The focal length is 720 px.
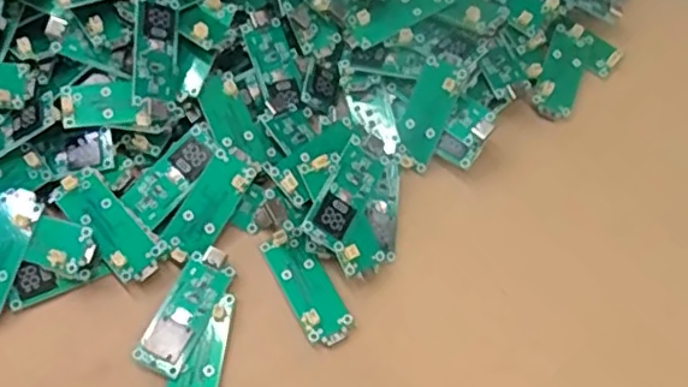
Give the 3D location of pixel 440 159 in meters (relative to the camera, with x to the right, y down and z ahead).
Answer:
(0.042, -0.015, 0.315)

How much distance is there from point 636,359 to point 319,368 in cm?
12.3

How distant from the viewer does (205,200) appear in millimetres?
293

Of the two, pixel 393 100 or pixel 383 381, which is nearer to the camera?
pixel 383 381

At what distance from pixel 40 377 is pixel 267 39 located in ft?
0.55

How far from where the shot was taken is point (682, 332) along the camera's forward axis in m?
0.28

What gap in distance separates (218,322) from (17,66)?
0.13m

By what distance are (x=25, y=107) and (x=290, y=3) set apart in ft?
0.39

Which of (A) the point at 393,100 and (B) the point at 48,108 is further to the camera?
(A) the point at 393,100

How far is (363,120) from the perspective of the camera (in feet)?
1.05

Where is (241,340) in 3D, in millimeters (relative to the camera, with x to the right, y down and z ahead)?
(-40, 57, 278)

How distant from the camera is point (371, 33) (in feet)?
1.06

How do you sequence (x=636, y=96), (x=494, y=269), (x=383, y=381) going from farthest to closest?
(x=636, y=96), (x=494, y=269), (x=383, y=381)

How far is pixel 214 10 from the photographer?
31.6 cm

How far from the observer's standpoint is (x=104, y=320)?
0.28 metres

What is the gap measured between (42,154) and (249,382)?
0.417 feet

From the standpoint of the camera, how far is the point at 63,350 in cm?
27.4

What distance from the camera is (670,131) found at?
1.085 ft

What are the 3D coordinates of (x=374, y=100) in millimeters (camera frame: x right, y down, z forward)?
(14, -42, 322)

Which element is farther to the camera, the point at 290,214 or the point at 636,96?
the point at 636,96

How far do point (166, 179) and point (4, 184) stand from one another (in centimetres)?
6.5

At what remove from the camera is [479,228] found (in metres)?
0.31

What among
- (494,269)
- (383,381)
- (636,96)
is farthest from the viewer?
(636,96)
